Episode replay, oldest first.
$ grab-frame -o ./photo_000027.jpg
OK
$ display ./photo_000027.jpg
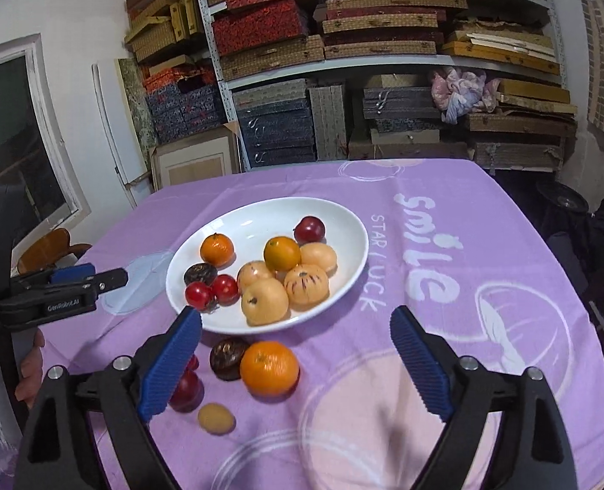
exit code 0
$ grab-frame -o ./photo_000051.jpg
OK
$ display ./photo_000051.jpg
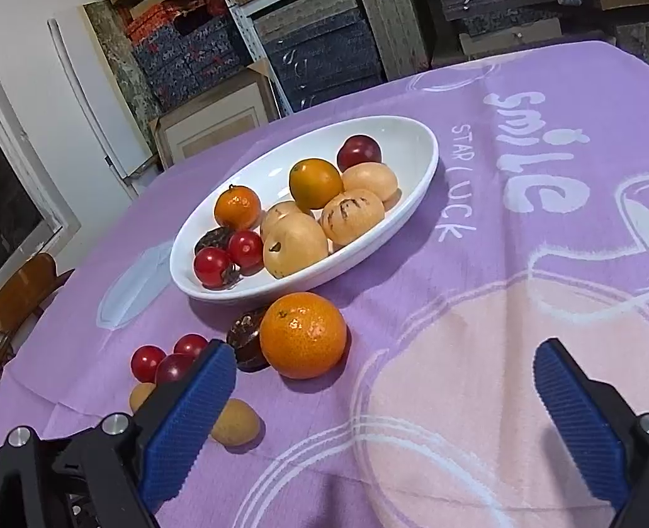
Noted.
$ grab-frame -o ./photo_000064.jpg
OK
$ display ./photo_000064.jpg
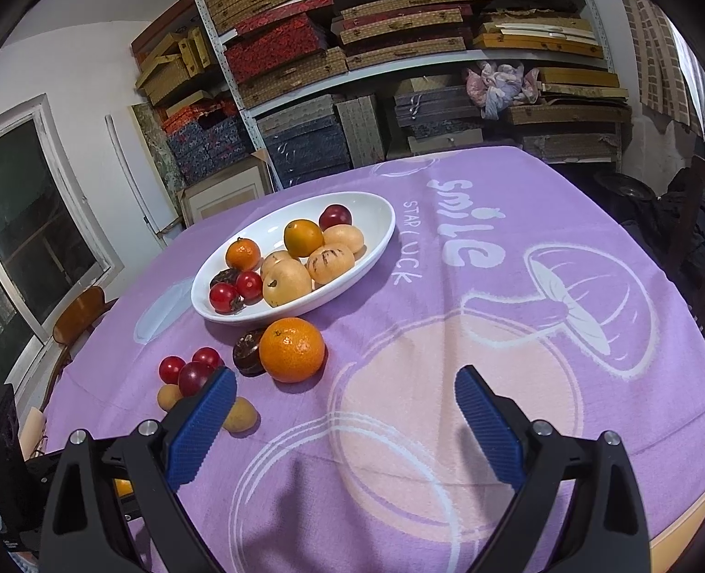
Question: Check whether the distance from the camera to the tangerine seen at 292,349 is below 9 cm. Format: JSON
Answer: {"estimate": false}

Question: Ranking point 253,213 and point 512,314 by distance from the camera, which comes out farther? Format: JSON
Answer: {"estimate": "point 253,213"}

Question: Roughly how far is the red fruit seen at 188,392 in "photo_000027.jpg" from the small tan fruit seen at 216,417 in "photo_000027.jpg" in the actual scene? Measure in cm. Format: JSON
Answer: {"estimate_cm": 3.5}

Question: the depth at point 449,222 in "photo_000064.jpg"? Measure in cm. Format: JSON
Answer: {"estimate_cm": 31.3}

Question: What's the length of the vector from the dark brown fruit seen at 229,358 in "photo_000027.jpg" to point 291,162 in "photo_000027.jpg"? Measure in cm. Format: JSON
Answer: {"estimate_cm": 128.4}

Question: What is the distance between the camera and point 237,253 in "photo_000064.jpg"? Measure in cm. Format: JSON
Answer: {"estimate_cm": 32.7}

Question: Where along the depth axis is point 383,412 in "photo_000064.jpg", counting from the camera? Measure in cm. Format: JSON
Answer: {"estimate_cm": 16.0}

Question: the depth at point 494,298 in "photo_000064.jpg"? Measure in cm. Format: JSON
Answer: {"estimate_cm": 20.6}

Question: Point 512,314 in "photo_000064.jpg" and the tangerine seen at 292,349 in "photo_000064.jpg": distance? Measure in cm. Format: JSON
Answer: {"estimate_cm": 16.2}

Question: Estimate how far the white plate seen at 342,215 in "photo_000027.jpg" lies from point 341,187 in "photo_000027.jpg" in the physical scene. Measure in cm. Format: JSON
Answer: {"estimate_cm": 17.0}

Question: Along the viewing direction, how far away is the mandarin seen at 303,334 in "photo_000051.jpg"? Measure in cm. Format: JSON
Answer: {"estimate_cm": 19.3}

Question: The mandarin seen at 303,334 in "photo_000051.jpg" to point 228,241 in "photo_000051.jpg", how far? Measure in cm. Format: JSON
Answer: {"estimate_cm": 16.4}

